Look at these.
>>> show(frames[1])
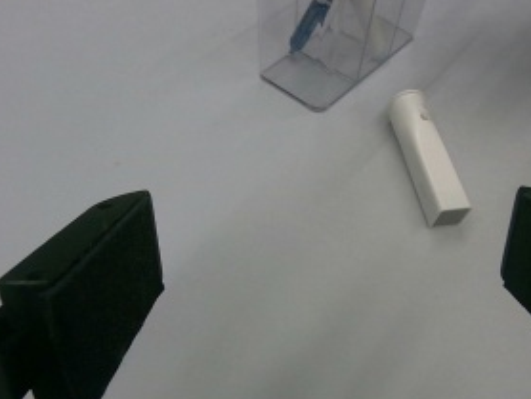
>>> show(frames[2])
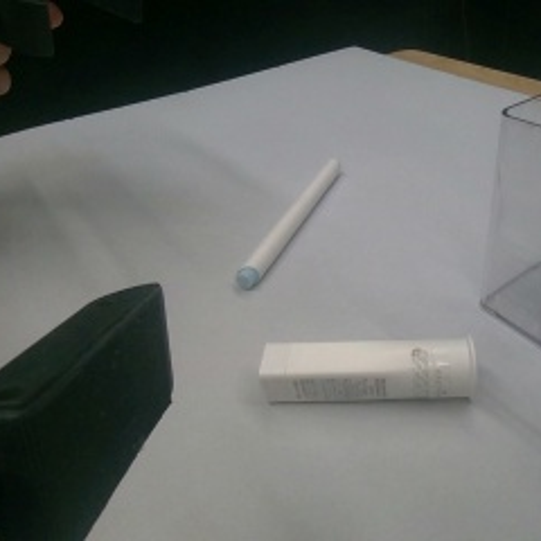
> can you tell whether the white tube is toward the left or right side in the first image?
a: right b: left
a: right
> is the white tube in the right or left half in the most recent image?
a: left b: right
b: right
